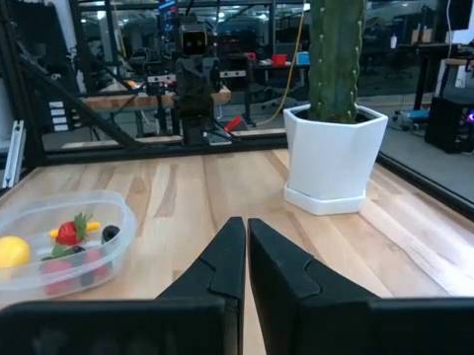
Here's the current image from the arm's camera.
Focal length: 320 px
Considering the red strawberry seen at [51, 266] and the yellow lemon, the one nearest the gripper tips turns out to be the red strawberry.
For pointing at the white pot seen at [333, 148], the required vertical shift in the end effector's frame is down.
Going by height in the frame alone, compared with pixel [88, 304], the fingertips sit higher.
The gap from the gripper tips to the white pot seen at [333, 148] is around 35.3 centimeters.
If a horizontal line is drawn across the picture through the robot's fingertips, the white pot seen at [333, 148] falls above it.
